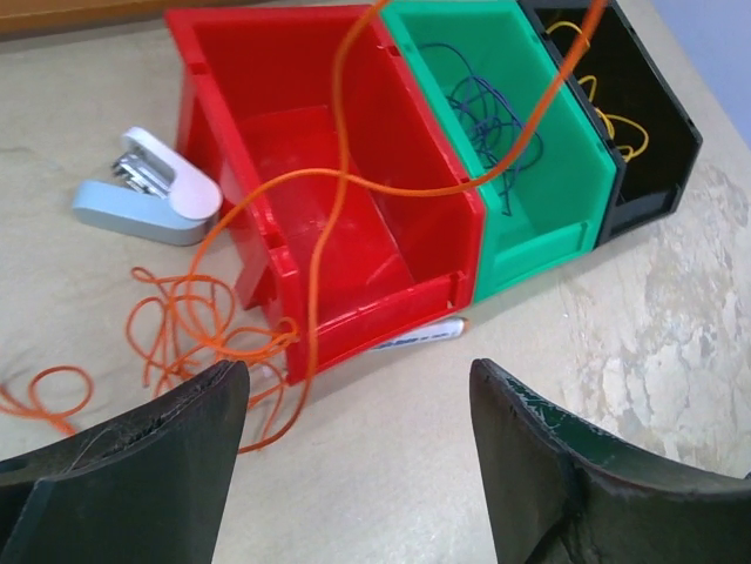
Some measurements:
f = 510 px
how far the black bin located at (633, 94) from gripper fingers
Report lengths in meters. No need to be exact.
0.39 metres

The green bin located at (505, 49) sideways from the fingers: how far in meters? No need to be exact.
right 0.09 metres

What lateral offset separates the red bin located at (256, 120) from the gripper's fingertips in meters? No need to be exact.
left 0.07 metres

Where does the stapler located at (162, 208) sit, left or right, with respect to the gripper?
left

Does the TCP fall short of the stapler located at (162, 208) after 0.3 metres along its heading? (Y/N)
N

How far does the TCP still need to travel forward to reach the level of the red bin located at (256, 120) in meters? No need to be exact.
0.21 metres

